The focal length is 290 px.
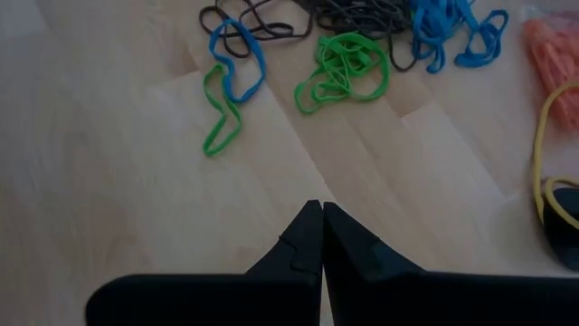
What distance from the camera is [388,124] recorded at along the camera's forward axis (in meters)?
0.243

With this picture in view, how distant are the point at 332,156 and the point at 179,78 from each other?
131mm

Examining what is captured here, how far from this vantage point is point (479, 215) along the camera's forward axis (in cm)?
23.0

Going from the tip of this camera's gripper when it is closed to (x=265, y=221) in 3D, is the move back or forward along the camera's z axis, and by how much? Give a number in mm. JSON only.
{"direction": "forward", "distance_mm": 93}

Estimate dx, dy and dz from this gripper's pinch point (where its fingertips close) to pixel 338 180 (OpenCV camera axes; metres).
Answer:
(0.024, -0.006, 0.111)

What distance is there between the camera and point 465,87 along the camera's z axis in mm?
269

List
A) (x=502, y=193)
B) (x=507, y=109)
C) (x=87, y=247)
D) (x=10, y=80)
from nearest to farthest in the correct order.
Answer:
(x=87, y=247), (x=10, y=80), (x=502, y=193), (x=507, y=109)

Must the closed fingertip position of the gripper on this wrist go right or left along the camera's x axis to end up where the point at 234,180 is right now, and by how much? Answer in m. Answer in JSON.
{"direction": "left", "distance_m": 0.051}

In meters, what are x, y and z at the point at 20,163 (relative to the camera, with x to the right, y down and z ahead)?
(-0.176, -0.001, 0.188)

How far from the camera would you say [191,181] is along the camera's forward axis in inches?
7.94

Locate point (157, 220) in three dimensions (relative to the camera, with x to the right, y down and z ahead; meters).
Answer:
(-0.088, 0.037, 0.191)

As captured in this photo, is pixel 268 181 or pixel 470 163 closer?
pixel 268 181

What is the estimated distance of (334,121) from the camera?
0.235 metres

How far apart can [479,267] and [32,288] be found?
294mm

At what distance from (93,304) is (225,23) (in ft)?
0.764

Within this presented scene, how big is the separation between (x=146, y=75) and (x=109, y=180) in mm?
83

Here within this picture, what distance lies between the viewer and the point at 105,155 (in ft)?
0.649

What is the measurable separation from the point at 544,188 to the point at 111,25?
37.6 centimetres

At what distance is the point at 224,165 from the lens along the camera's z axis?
0.686 ft

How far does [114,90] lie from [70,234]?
4.08 inches

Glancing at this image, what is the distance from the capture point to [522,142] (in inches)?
10.24

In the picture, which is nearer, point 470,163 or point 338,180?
point 338,180

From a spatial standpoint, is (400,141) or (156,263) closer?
(156,263)

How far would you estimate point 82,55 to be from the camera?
217mm

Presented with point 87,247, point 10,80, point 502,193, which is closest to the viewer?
point 87,247

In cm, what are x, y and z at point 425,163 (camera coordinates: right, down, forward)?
(10.7, -0.1, 23.7)

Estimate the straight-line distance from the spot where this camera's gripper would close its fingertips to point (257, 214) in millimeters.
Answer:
101
